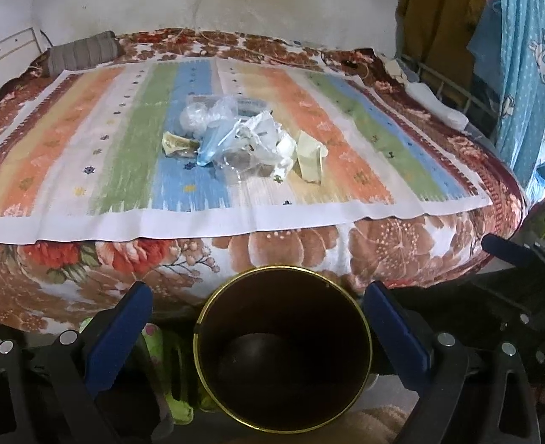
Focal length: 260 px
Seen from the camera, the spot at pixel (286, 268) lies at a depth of 390 millimeters.
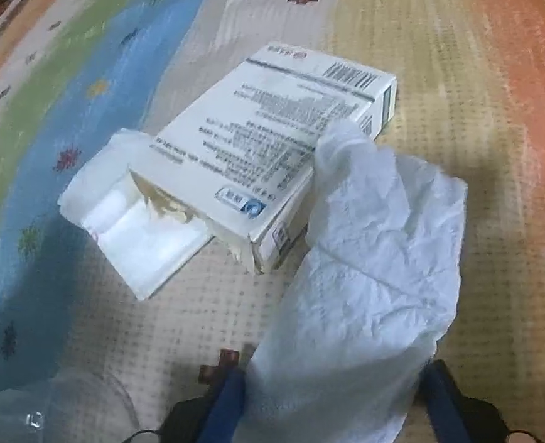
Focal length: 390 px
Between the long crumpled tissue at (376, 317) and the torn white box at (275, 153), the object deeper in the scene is the torn white box.
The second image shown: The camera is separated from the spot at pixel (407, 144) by 157 millimeters.
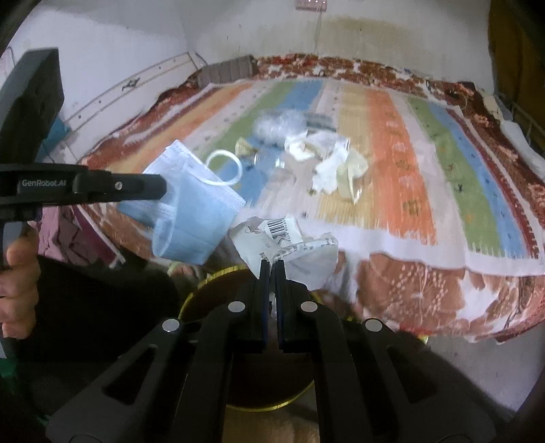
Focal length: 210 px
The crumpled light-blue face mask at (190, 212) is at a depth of 141 millimeters.
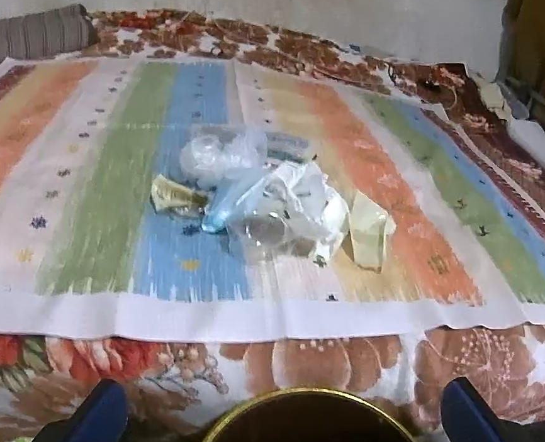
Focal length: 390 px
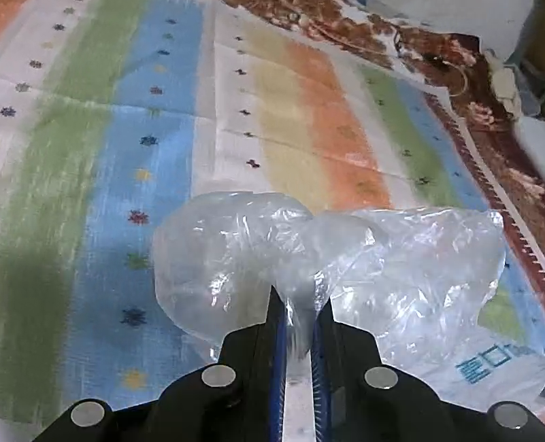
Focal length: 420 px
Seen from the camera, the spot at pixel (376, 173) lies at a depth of 680 millimeters.
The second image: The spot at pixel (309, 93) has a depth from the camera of 154 millimeters.
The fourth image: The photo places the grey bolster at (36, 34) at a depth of 941 millimeters.
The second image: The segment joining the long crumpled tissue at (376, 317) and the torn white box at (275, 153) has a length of 68 millimeters.
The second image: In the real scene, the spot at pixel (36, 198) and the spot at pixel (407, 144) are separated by 220 millimeters, point to point.
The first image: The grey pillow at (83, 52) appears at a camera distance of 748 millimeters.
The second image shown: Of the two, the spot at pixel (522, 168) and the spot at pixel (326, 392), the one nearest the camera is the spot at pixel (326, 392).
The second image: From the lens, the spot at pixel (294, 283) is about 117 millimeters away.
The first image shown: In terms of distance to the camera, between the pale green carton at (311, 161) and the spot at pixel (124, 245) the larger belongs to the pale green carton at (311, 161).
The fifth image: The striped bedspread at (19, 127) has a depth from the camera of 427 millimeters.
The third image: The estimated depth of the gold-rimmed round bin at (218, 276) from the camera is 346 millimeters.
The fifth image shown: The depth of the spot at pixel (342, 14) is 1051 millimeters.
